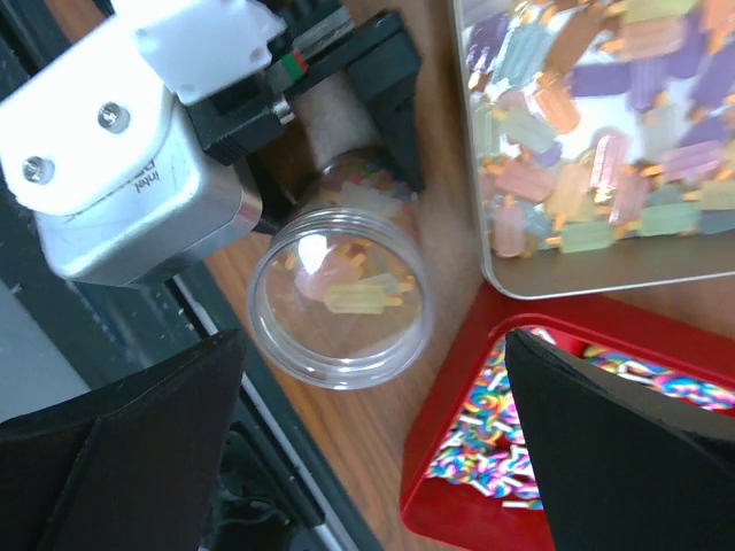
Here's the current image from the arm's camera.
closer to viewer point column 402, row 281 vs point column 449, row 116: point column 402, row 281
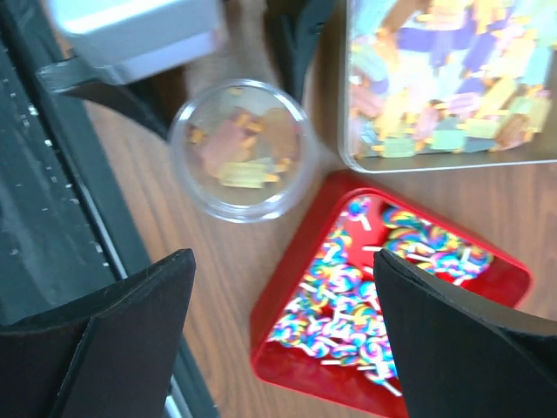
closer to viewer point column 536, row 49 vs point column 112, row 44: point column 112, row 44
